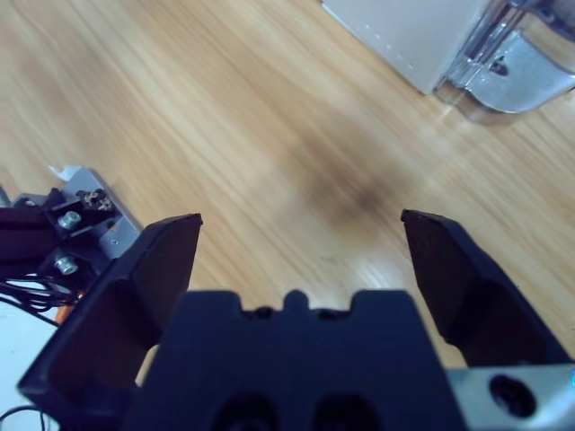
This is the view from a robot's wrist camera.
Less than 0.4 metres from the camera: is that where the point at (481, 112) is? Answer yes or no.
Yes
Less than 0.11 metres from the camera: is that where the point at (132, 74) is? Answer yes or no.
No
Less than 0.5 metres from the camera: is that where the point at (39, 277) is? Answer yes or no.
Yes
